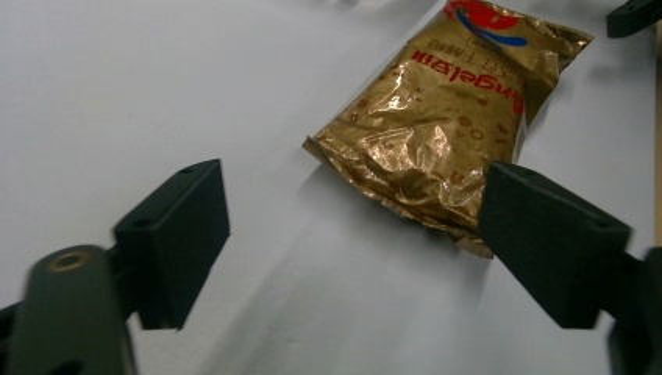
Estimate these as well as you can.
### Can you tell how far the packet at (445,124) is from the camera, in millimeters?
Close to 153 millimeters.

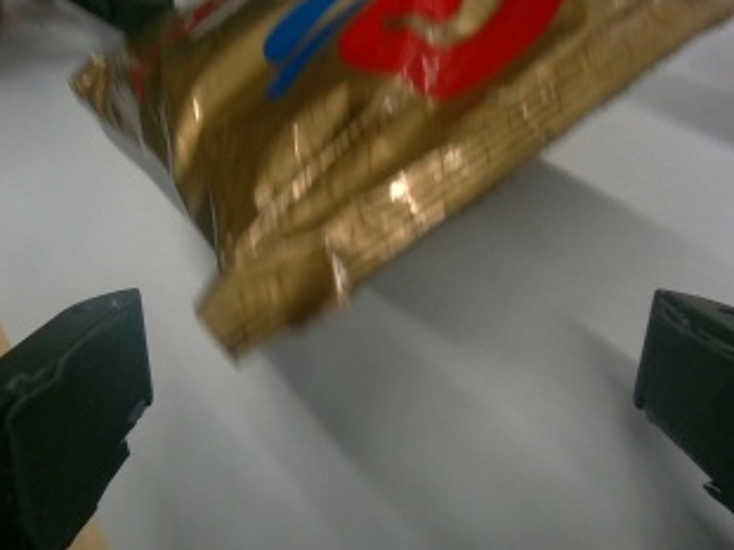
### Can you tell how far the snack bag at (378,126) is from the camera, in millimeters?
Close to 90 millimeters.

